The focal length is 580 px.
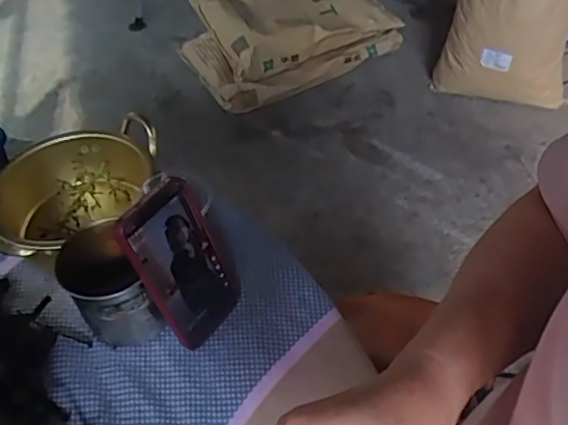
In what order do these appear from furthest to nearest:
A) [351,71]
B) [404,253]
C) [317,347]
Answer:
1. [351,71]
2. [404,253]
3. [317,347]

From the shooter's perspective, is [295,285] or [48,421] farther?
[295,285]

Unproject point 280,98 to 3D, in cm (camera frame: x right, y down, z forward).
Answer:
(-1.1, -41.7, 213.5)

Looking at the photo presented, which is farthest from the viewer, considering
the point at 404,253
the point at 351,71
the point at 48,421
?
the point at 351,71

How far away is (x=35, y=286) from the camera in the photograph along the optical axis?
0.623m

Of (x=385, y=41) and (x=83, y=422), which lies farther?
(x=385, y=41)

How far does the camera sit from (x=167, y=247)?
503 millimetres

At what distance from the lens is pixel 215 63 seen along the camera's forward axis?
7.667 ft

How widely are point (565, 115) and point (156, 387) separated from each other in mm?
1953

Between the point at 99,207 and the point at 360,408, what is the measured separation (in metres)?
0.509

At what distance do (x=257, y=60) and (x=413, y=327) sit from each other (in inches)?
53.96

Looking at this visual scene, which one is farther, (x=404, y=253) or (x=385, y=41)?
(x=385, y=41)

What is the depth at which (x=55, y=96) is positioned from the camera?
231.0 cm

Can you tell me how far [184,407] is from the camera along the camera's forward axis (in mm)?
525

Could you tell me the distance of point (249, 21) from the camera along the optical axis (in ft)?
8.023

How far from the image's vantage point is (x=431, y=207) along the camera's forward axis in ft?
5.806

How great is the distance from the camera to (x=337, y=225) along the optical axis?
175.6 cm

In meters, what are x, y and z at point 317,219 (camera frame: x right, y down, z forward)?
(0.101, 0.021, 1.769)

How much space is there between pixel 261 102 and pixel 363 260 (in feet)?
2.542

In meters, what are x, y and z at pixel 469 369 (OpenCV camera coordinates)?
(0.094, 0.080, 0.294)

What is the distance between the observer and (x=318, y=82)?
2206 mm

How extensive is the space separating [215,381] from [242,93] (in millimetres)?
1629

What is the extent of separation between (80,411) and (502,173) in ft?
5.464
